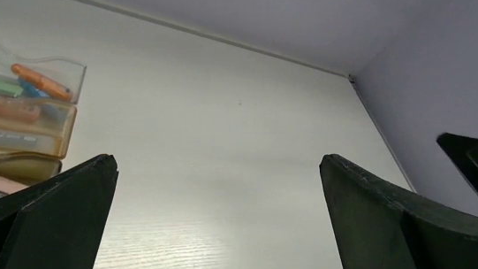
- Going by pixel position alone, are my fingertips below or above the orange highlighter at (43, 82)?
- Below.
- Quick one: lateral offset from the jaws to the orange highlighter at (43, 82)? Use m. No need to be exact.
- Left 0.25m.
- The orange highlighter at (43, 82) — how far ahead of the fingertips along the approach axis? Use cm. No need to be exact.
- 26cm.
